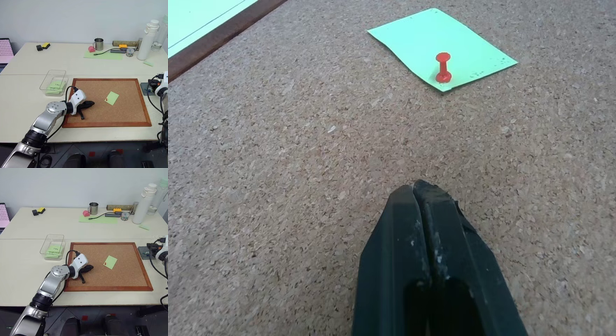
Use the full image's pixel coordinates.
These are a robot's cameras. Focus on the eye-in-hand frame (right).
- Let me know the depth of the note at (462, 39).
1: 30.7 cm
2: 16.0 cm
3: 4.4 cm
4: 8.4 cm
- 2: 16.0 cm
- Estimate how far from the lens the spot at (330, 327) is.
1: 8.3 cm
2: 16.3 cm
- 1: 8.3 cm
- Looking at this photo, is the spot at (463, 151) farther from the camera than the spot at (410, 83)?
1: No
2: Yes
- 1: No
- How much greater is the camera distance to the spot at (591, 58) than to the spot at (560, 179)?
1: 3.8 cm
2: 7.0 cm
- 1: 3.8 cm
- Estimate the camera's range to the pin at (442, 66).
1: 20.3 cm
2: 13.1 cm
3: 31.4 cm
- 2: 13.1 cm
